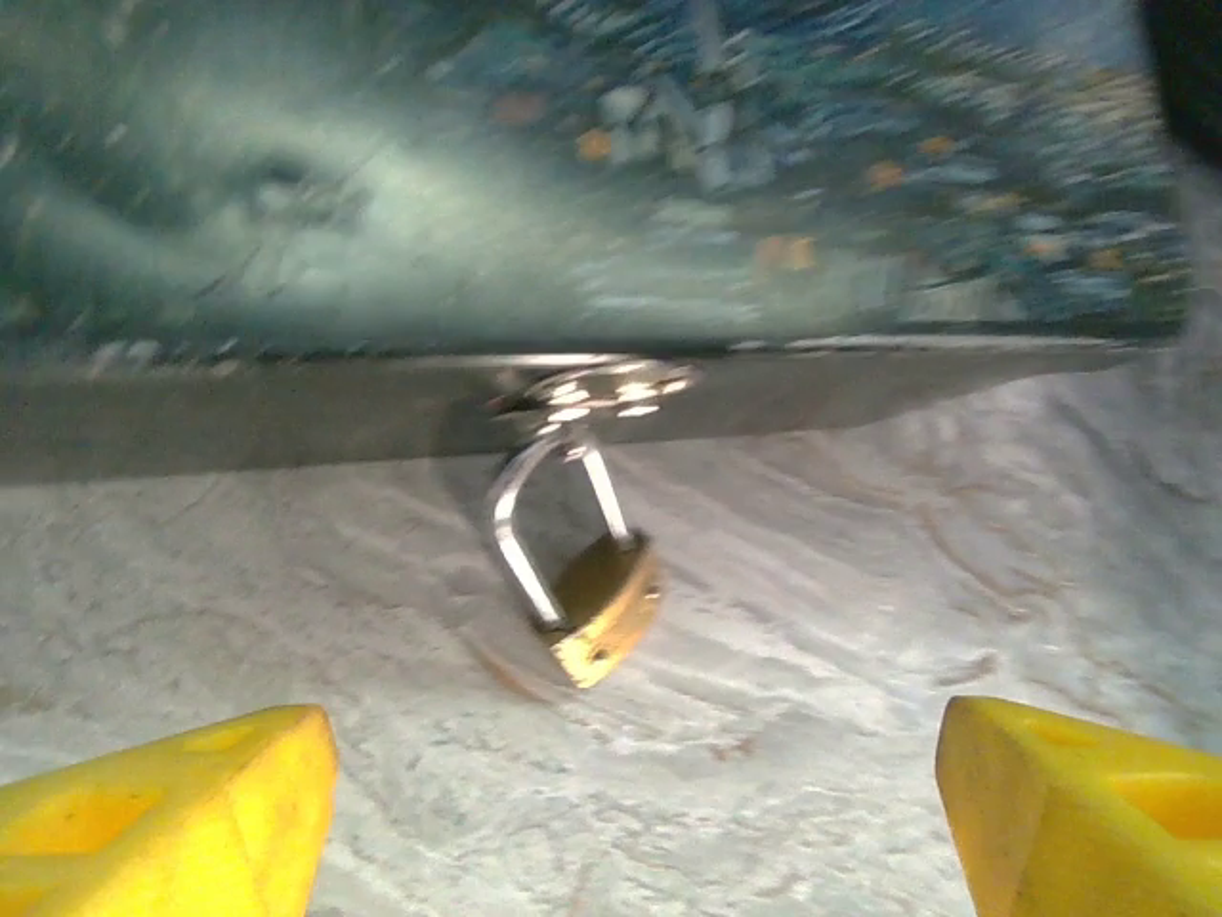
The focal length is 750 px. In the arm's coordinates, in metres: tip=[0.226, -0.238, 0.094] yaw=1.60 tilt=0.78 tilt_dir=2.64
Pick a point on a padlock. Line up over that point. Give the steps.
Padlock: pixel (596, 612)
Spot straight below the gripper: (472, 688)
Offset right in the picture ~ 0.016 m
Offset up in the picture ~ 0.017 m
Picture right, in the arm's axes = (cos(yaw), sin(yaw)) = (cos(1.60), sin(1.60)) = (-0.029, 1.000)
Picture up, in the arm's axes = (-sin(yaw), cos(yaw)) = (-1.000, -0.029)
Move = offset right * picture right + offset up * picture up = 0.016 * (-0.029, 1.000) + 0.017 * (-1.000, -0.029) = (-0.017, 0.016) m
Target = tip + move = (0.226, -0.238) + (-0.017, 0.016) = (0.209, -0.222) m
Distance to move = sqrt((-0.017)**2 + 0.016**2) = 0.023 m
Lined up already (within 0.02 m)? 0.023 >= 0.02, so no
